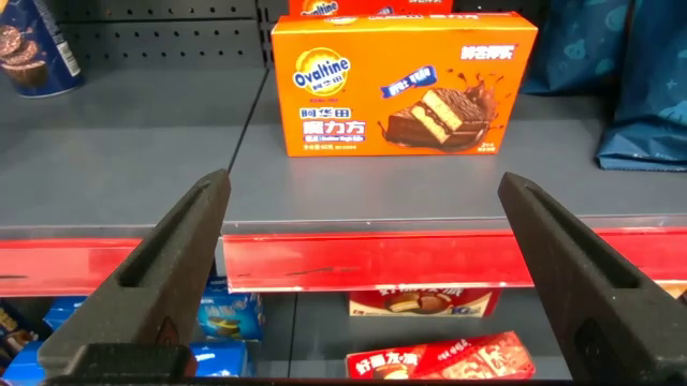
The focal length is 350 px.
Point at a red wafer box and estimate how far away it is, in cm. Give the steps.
Location: (490, 357)
Edge pixels: (349, 355), (529, 355)
Apparent span = 529 - 349 = 180 px
Physical span ≈ 24.9 cm
Depth = focal length × physical span / apparent span = 350 × 24.9 / 180 = 48.4 cm
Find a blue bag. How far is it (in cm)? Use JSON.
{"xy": [645, 137], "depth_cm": 27.2}
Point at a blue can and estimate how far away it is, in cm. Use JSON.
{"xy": [39, 64], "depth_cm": 37.5}
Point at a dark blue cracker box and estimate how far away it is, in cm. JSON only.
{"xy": [222, 358], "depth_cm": 46.7}
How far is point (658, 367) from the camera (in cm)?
6.1
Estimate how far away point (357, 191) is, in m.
0.26
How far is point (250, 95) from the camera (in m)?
0.40
